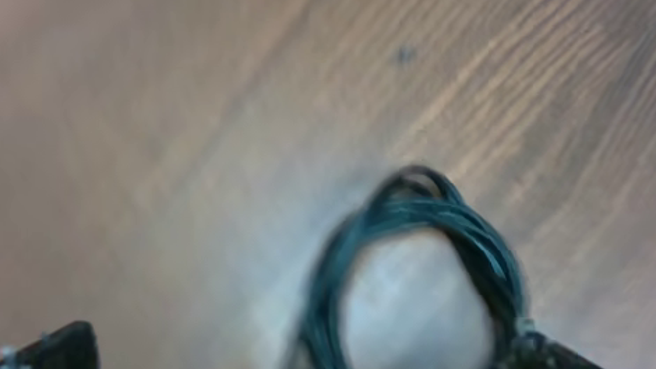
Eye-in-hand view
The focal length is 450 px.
Q: How far back from the lens is the coil at (413, 292)?
A: It's roughly 238 mm from the lens.
Q: distance from camera to the spot at (323, 260)?
A: Approximately 248 mm.
Q: How much farther away does the spot at (34, 161) sit than the spot at (311, 301)?
A: The spot at (34, 161) is farther by 45 mm.
Q: Please tell me the depth of the spot at (203, 214) as seen from the camera.
A: 263 mm, roughly.
Q: depth of the spot at (338, 42)
A: That's 301 mm.
Q: How far is the spot at (309, 185) from where the picture was taken?
A: Somewhere near 265 mm.
Q: How far away from the viewer does the spot at (540, 276) sit?
A: Its depth is about 237 mm.
Q: how far the coil at (413, 292) from the spot at (309, 185)
A: Estimated: 83 mm.
